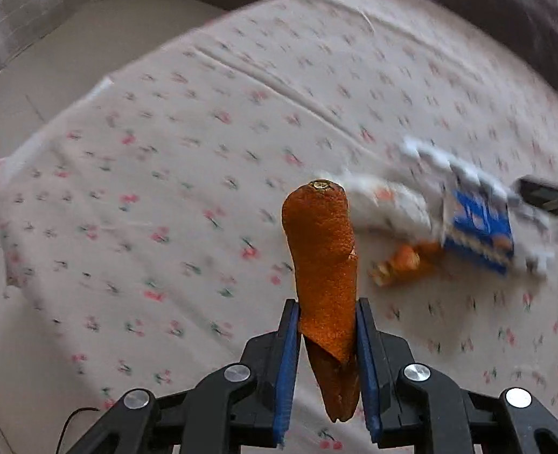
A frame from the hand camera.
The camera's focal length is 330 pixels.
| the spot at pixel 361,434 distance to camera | 18.3 cm. |
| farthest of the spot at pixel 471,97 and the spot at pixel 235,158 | The spot at pixel 471,97. |
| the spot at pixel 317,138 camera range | 28.4 cm. |
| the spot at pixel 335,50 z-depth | 34.1 cm. |
